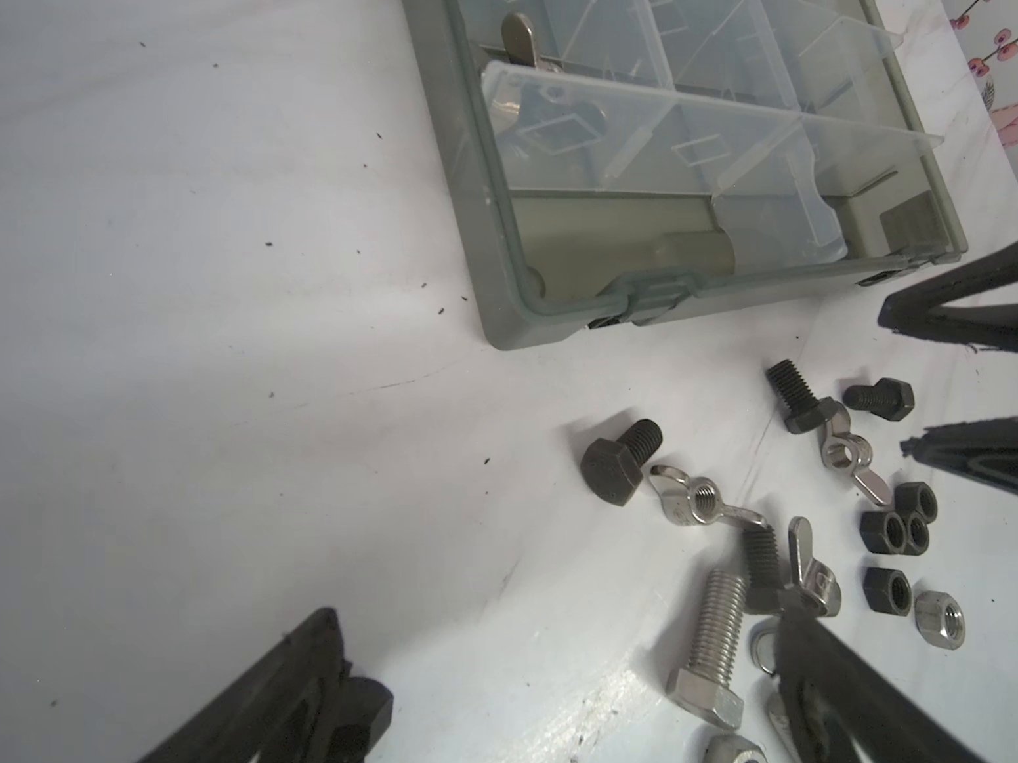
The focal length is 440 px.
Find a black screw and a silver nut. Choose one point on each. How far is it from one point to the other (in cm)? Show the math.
Black screw: at (810, 411), depth ~ 21.8 cm
Silver nut: at (936, 611), depth ~ 23.8 cm
Gap across the image ~ 13.0 cm
Depth gap = 23.8 - 21.8 = 2.0 cm
Straight-line distance = sqrt(gap across the image**2 + depth gap**2) = sqrt(13.0**2 + 2.0**2) = 13.2 cm
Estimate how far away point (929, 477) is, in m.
0.28
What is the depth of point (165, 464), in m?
0.12
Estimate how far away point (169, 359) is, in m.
0.12
